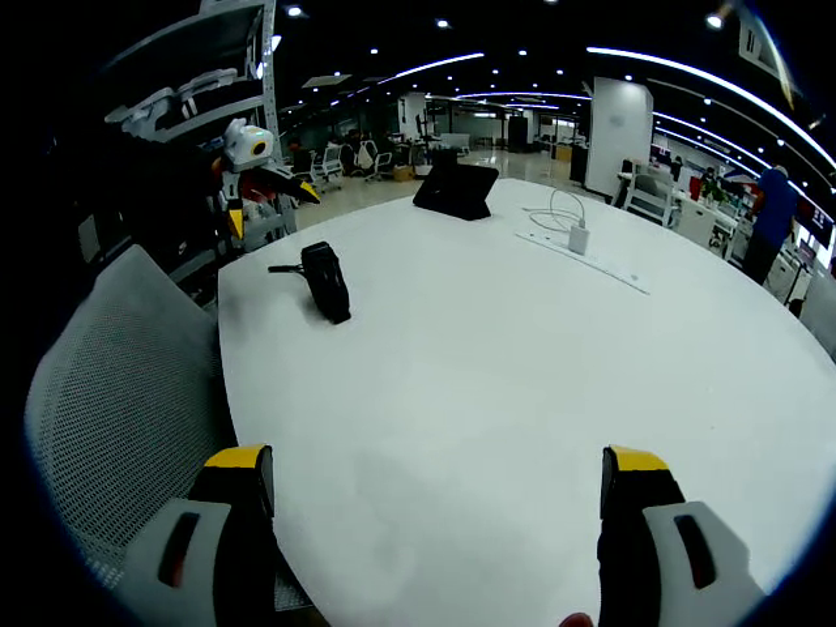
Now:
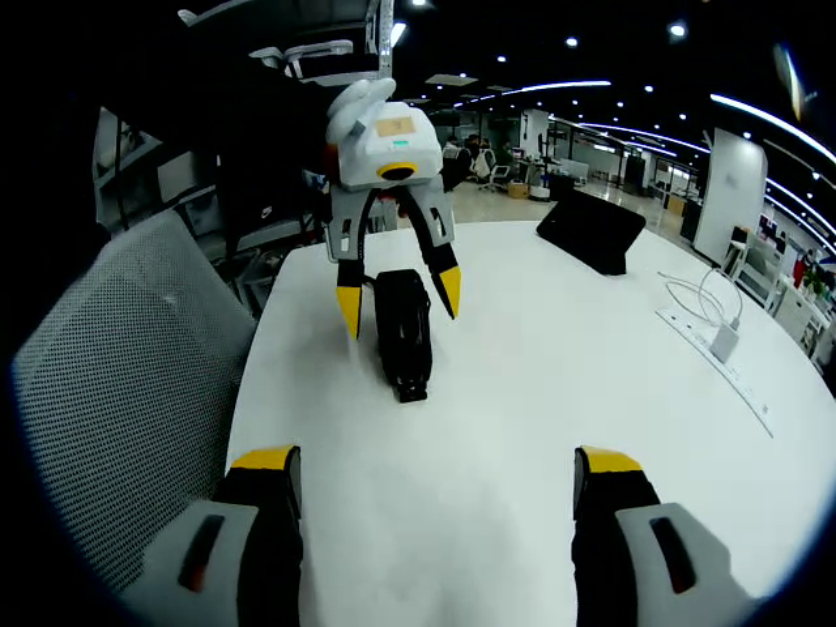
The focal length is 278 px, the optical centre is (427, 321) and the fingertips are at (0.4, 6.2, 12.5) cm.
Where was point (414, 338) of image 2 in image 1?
[334, 279]
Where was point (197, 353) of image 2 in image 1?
[178, 351]
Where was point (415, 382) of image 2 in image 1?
[340, 311]
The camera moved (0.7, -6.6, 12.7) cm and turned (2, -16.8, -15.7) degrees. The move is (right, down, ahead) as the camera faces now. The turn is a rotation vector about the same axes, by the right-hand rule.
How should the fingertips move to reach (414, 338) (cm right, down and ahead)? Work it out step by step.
Match in image 1: (334, 279)
Lens distortion: small
With the camera's turn undone = (334, 279) rotated by (-2, 16.8, 15.7) degrees = (431, 279)
Disparity in y = 279 − 338 = -59 px
Pixels from centre = 279 − 321 = -42 px
Depth = (focal length × move down − pixels from centre × move ahead) / disparity = (278 × (-6.6) − (-42) × 12.7) / (-59) = (-1834.8 − (-533.4)) / (-59) = -1301.4 / (-59) = 22.1 cm
Right of the camera = (x − centre x) × depth / focal length = (414 − 427) × 22.1 / 278 = -1.0 cm
Down from the camera = (y − centre y) × depth / focal length = (338 − 321) × 22.1 / 278 = 1.4 cm
Offset = (right, down, depth) − fingertips = (-1.0, 1.4, 22.1) − (0.4, 6.2, 12.5) = (-1.4, -4.8, 9.6) cm
Is that point where the fingertips would close? no
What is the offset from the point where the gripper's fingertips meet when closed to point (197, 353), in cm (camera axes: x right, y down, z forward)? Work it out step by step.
Match in image 1: (178, 351)
Lens distortion: too large to triangulate
Depth ≈ 22.0 cm
Right of the camera ≈ -24.5 cm
Down from the camera ≈ 3.4 cm
Offset = (right, down, depth) − fingertips = (-24.5, 3.4, 22.0) − (0.4, 6.2, 12.5) = (-24.9, -2.8, 9.5) cm
Is that point where the fingertips would close? no
